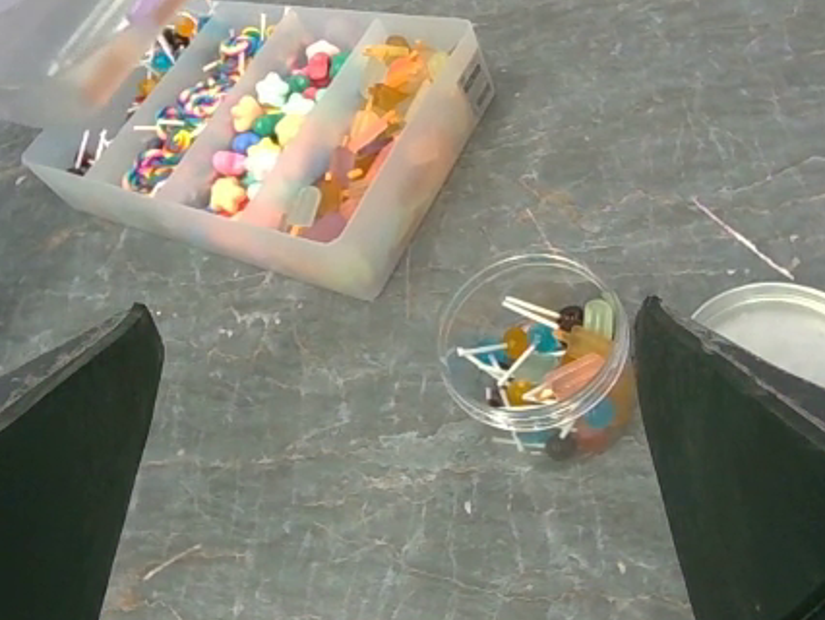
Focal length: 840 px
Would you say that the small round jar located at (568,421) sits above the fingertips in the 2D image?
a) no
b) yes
a) no
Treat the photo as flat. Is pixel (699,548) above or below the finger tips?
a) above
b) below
b) below
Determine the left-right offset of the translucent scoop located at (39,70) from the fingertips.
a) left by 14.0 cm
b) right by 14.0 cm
a) left by 14.0 cm
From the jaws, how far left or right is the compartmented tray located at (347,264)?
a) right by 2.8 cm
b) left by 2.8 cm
b) left by 2.8 cm
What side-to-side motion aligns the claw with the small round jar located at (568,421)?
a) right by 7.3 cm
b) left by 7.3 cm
a) right by 7.3 cm
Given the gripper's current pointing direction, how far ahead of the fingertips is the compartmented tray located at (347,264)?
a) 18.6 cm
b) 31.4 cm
a) 18.6 cm
